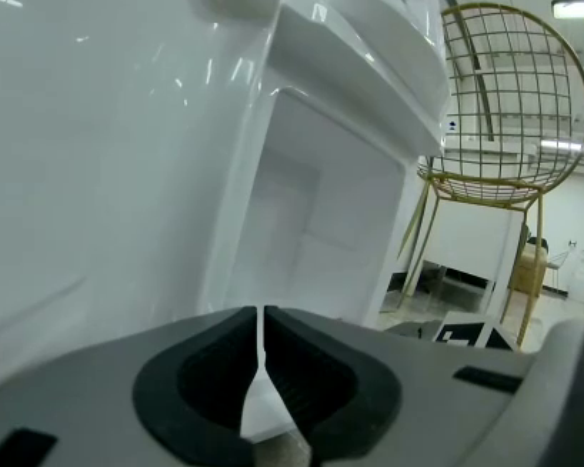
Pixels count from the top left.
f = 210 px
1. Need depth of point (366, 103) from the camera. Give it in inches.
8 in
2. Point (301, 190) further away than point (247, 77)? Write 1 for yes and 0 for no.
1
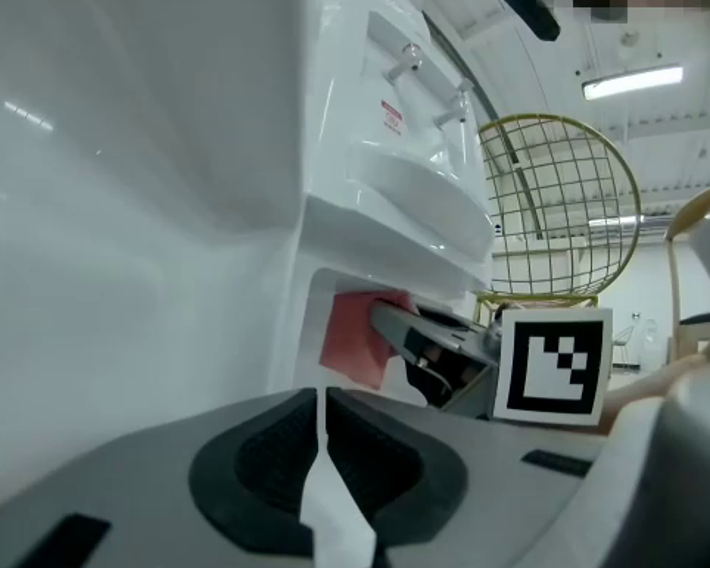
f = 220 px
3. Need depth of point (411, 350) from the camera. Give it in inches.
7 in
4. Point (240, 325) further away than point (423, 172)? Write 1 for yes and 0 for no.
0
